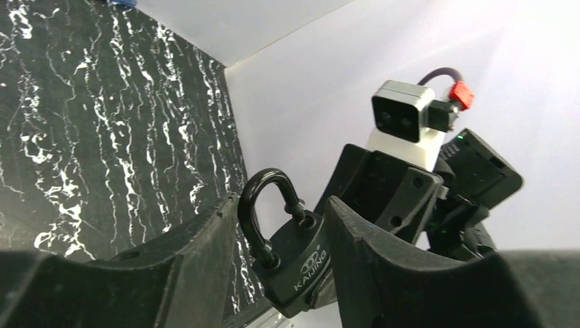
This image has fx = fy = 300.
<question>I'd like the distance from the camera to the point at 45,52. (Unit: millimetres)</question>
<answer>441</answer>
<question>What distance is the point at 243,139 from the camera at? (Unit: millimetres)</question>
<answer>910</answer>
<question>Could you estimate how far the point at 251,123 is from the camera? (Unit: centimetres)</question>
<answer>91.8</answer>
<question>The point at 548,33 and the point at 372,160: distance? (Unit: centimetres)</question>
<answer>65.8</answer>
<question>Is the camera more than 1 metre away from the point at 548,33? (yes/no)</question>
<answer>no</answer>
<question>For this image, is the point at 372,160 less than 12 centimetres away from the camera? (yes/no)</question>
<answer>no</answer>
